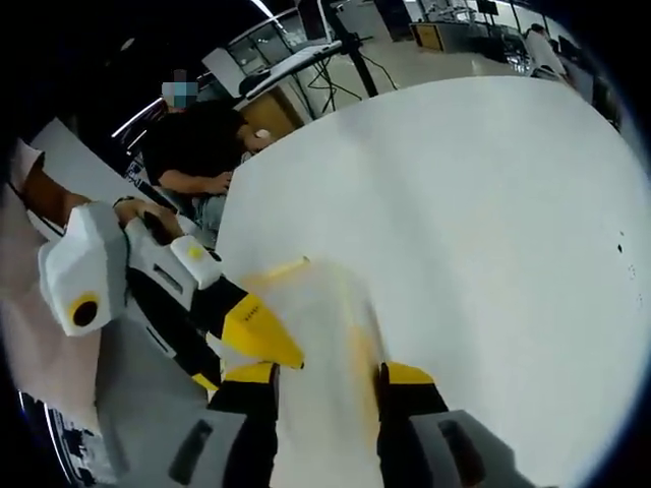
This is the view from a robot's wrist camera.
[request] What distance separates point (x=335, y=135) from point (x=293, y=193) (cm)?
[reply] Around 14.8 cm.
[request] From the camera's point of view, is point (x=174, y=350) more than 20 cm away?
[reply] Nope.
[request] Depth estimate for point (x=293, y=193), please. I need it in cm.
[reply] Around 31.2 cm.
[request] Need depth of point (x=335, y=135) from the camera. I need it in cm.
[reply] Around 34.8 cm.
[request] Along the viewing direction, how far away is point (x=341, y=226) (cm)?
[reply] Around 24.6 cm.
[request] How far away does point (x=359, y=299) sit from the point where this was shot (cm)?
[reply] Around 19.8 cm.
